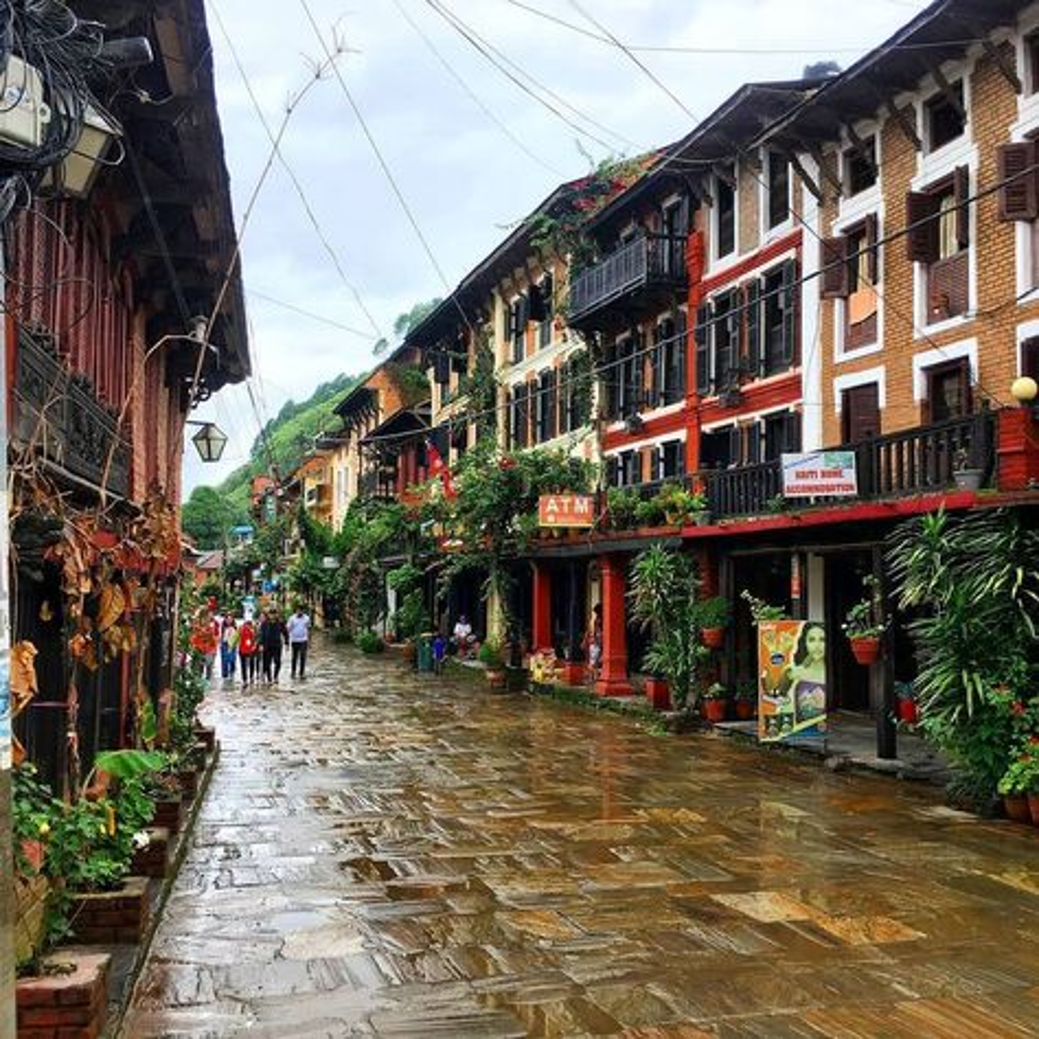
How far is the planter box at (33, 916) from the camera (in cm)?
462.1
